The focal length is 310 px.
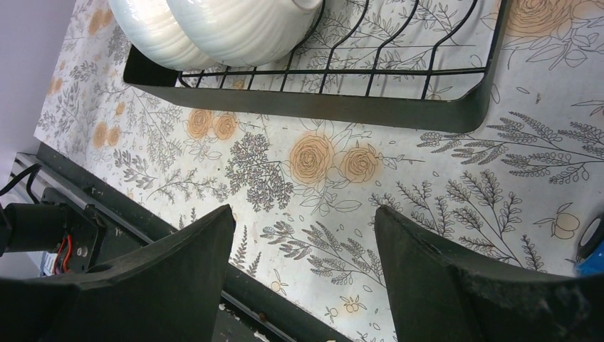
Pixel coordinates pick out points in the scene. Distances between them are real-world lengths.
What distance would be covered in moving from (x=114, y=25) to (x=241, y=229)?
0.421 meters

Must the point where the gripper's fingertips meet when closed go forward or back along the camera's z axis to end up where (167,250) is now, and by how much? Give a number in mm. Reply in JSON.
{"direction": "back", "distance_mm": 60}

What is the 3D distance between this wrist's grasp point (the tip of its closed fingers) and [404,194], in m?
0.085

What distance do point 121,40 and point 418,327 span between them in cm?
53.0

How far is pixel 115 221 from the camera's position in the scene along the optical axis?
1.272 ft

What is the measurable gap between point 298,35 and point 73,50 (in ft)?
1.778

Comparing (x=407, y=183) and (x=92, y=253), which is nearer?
(x=407, y=183)

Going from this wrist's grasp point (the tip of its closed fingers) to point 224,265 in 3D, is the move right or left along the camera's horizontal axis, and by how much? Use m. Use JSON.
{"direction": "left", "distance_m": 0.034}

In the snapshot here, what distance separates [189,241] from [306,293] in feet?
0.498

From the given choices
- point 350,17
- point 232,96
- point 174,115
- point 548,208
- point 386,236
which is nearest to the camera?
point 386,236

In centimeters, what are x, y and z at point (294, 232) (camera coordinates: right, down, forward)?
(-0.8, 4.5, 24.2)

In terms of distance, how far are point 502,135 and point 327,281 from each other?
14.7 centimetres

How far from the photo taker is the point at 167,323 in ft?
0.264

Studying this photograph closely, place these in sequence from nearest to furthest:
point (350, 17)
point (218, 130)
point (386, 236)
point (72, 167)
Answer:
point (386, 236), point (350, 17), point (218, 130), point (72, 167)

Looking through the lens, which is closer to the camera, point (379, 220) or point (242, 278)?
point (379, 220)

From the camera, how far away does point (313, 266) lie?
0.228 meters

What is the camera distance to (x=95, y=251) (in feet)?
1.261

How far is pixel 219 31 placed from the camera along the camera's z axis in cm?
18.8

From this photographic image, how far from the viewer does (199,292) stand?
0.338 feet

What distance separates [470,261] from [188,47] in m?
0.232

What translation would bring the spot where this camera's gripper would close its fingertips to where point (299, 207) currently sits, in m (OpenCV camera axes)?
(-0.003, 0.008, 0.093)

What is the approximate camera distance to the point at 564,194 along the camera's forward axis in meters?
0.159

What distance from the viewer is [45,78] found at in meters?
0.612

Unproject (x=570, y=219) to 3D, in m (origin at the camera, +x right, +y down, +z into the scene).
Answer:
(0.136, 0.023, 0.156)

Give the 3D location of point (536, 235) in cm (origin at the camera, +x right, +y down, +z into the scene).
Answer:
(12.3, 3.2, 16.2)

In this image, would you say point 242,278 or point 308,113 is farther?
point 242,278

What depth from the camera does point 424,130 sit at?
202 mm
